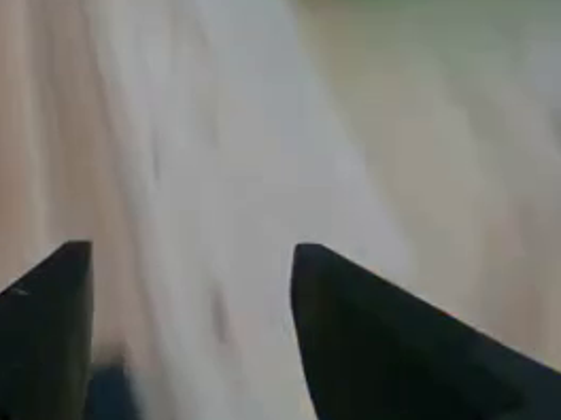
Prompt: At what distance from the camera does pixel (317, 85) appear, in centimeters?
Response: About 31.7 cm

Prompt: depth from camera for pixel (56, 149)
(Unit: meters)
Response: About 0.292 m

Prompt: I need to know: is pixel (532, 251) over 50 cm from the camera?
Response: No

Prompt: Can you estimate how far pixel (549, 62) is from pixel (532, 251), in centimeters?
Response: About 9.8 cm

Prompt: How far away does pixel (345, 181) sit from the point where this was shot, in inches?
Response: About 11.4 in

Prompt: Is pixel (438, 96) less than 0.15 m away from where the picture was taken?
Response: No

